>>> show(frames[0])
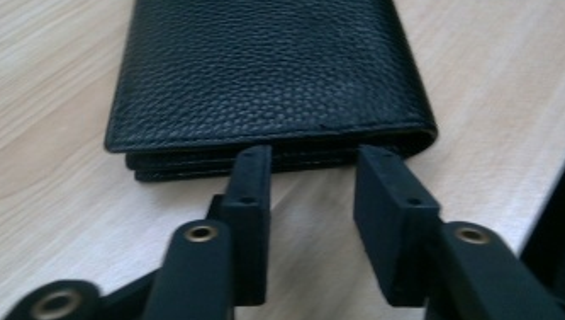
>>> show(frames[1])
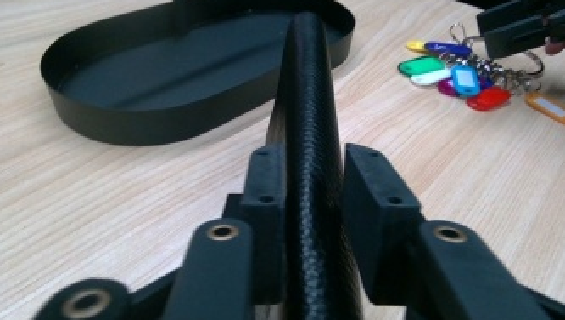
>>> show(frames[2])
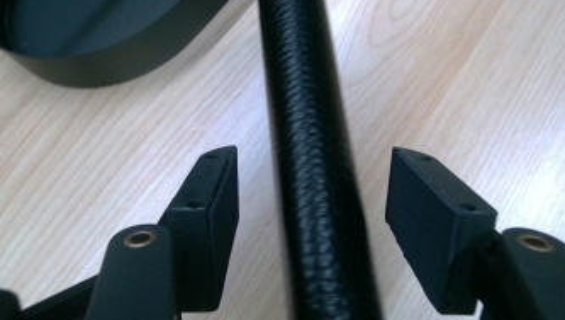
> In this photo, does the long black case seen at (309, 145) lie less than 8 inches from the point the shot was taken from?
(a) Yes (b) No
a
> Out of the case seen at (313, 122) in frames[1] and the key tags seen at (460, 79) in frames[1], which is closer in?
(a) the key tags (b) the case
b
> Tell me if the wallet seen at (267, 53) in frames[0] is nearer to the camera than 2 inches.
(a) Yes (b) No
b
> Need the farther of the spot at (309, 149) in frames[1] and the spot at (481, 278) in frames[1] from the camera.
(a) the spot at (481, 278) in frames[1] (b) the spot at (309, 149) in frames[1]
b
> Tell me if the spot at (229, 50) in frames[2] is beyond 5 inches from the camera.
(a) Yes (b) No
a
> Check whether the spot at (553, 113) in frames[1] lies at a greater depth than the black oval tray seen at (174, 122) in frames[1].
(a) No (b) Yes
b
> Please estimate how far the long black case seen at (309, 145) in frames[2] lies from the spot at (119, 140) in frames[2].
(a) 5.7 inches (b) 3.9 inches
a
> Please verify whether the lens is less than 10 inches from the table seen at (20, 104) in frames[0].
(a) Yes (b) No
a
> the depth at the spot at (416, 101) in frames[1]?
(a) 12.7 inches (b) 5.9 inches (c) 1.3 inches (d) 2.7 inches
a
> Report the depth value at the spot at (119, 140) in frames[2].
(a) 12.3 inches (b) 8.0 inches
b
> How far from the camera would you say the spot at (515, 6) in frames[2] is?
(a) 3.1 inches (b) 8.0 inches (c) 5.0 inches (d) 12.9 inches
b
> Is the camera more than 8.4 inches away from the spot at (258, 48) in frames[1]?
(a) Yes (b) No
a
